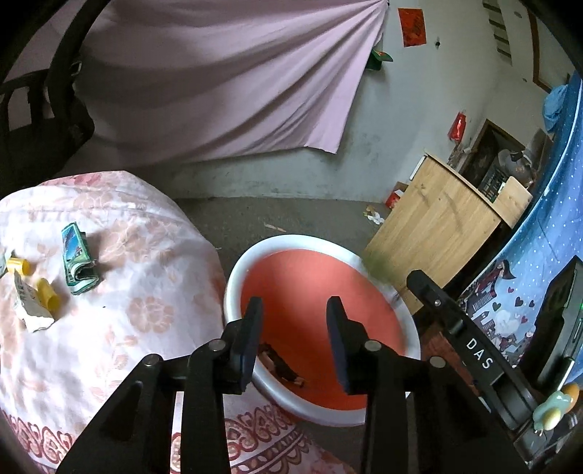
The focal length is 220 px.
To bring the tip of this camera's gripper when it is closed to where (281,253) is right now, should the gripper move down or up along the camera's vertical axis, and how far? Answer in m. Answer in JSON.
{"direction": "up", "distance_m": 0.023}

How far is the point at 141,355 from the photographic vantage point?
109 millimetres

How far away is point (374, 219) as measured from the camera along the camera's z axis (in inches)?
71.83

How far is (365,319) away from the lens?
1.167 feet

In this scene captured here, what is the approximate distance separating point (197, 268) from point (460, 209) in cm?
87.1

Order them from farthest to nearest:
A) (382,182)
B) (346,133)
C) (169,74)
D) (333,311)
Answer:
(382,182), (346,133), (169,74), (333,311)

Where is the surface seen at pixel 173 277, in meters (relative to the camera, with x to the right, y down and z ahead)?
(-0.104, 0.027, 0.176)

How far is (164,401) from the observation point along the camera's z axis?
0.157 ft

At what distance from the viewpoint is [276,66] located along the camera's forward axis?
76.6 centimetres

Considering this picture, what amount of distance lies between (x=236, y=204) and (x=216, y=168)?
0.25 meters

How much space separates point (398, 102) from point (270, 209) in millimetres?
1291

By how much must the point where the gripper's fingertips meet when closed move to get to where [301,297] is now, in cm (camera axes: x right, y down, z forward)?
(1.5, 5.4, 25.1)

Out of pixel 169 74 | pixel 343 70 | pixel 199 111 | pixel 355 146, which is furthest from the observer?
pixel 355 146

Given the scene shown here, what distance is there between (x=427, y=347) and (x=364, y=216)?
4.473ft

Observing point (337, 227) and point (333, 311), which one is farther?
point (337, 227)

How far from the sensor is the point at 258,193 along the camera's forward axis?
1324 millimetres

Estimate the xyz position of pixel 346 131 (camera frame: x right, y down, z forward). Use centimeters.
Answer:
(35.3, -75.2, 130.5)

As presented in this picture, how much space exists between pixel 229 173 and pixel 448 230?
1.07 metres

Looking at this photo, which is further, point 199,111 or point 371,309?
point 199,111

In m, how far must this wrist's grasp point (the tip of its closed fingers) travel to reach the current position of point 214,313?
0.10

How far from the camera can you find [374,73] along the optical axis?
1040 millimetres

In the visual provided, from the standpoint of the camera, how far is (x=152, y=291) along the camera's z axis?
0.15 m

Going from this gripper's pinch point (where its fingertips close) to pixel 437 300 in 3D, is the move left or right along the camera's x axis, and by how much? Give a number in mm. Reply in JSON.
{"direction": "right", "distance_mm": 103}

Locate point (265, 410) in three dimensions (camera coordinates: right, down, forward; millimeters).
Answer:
(-21, 126, 138)

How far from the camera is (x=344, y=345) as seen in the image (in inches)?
3.14

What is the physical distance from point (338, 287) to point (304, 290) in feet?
0.20

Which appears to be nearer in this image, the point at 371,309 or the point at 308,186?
the point at 371,309
